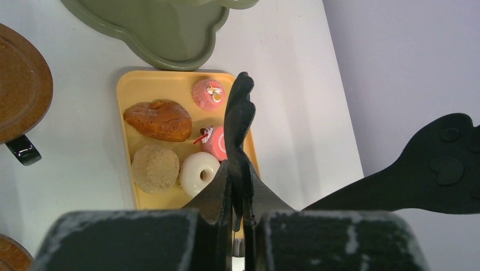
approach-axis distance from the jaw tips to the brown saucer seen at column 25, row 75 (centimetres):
9
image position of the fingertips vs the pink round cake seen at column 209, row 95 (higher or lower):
lower
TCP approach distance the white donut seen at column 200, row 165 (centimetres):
11
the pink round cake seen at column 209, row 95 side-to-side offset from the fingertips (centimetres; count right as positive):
-5
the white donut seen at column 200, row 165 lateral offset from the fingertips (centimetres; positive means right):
-6
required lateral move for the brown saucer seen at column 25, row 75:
left
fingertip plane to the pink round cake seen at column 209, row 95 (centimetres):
22
